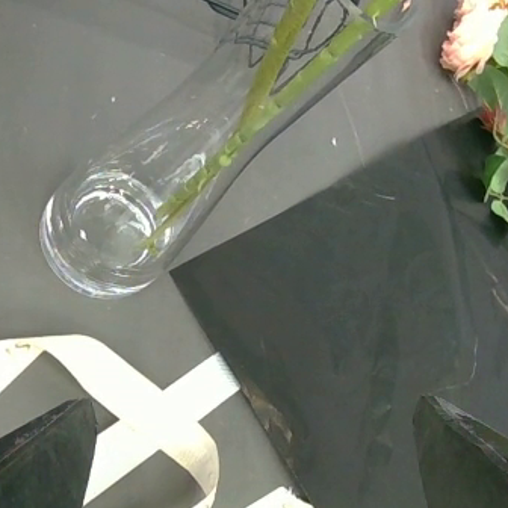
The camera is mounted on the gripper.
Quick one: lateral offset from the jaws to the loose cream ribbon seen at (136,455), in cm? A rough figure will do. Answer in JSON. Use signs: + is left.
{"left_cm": 6}

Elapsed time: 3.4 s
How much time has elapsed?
3.4 s

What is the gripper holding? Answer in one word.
Nothing

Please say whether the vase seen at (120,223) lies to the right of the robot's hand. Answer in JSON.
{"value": false}

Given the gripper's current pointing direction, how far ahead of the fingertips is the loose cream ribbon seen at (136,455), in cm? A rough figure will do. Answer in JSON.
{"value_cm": 7}

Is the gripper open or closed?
The gripper is open.

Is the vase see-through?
Yes, it's clear.

